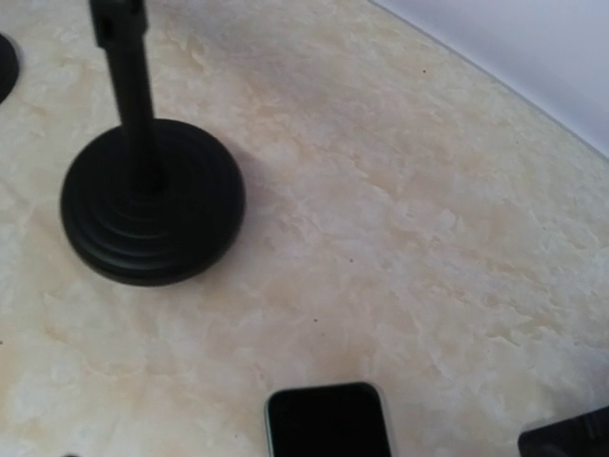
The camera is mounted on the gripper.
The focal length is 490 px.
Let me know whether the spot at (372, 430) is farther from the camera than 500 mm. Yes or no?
no
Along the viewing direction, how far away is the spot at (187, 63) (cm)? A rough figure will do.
Roughly 40 cm from the viewpoint.
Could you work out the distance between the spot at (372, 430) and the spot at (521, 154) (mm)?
I'd say 299 mm.
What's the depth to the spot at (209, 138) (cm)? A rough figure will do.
I'd say 31 cm.
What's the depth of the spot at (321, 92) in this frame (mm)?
It's 414 mm away.
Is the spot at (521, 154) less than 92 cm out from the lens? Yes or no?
yes
